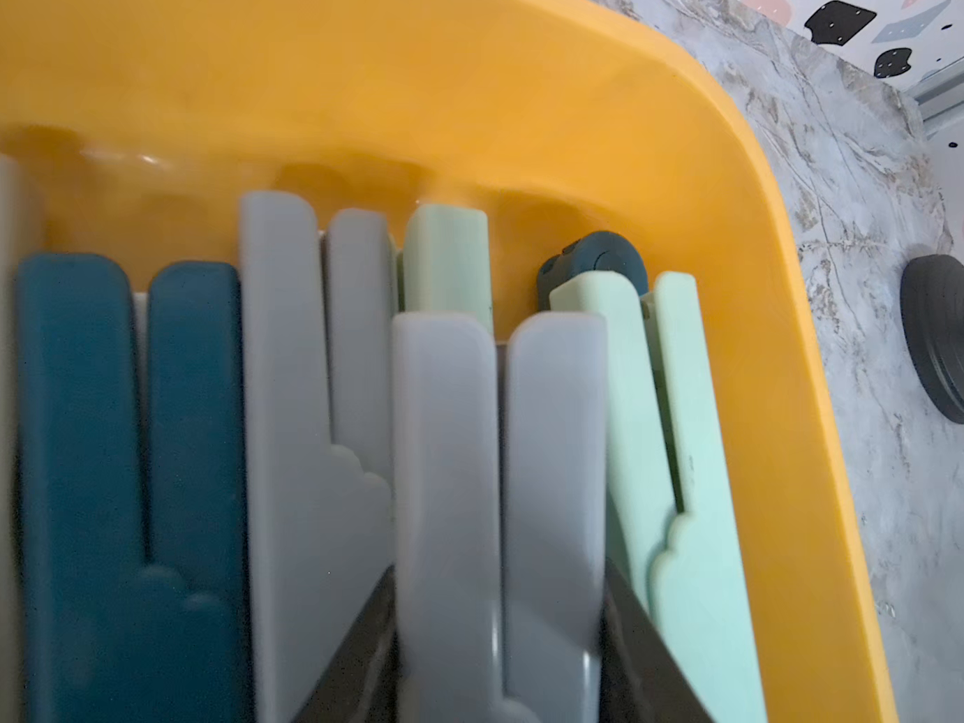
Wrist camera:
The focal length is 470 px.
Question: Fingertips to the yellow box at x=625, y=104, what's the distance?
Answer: 114 mm

